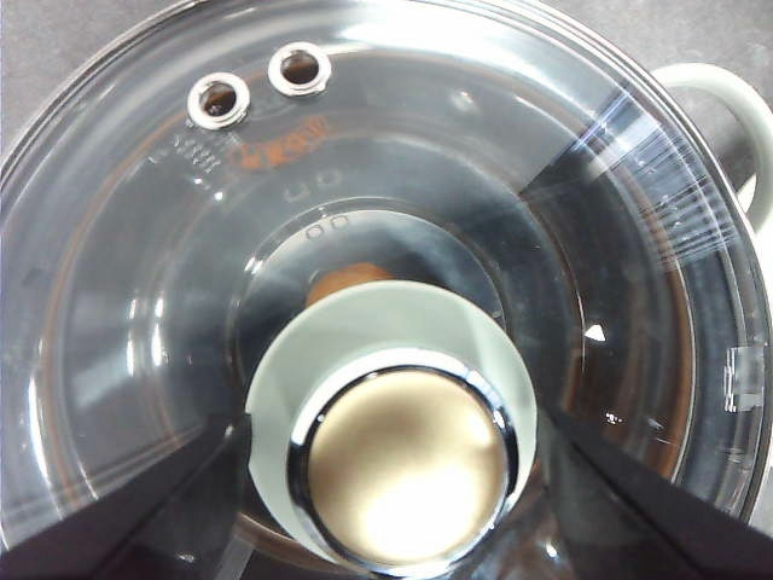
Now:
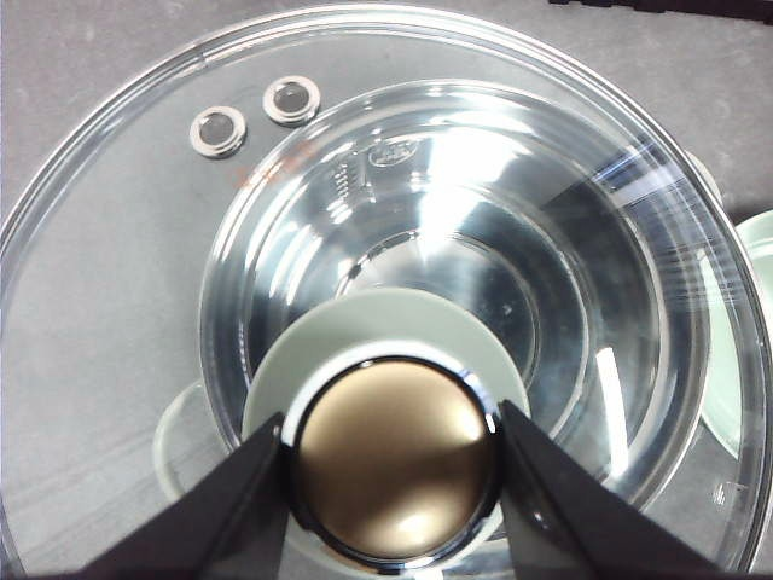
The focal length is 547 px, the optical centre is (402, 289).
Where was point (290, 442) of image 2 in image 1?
moved
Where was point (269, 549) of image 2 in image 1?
on the gripper
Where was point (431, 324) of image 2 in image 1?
moved
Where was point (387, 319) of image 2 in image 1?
moved
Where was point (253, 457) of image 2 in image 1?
on the gripper
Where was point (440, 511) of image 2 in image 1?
moved
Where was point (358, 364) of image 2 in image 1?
moved
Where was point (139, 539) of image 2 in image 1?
on the gripper
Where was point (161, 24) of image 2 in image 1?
out of view
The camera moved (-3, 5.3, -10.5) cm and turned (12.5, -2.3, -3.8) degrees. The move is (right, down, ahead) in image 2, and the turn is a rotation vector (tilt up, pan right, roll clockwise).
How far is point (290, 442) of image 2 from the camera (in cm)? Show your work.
Same point in image 1: it moved, so can't triangulate
Depth ~ 8.9 cm
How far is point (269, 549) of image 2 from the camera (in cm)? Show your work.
Same point in image 1: it moves with the camera, so can't triangulate
Depth ~ 7.3 cm
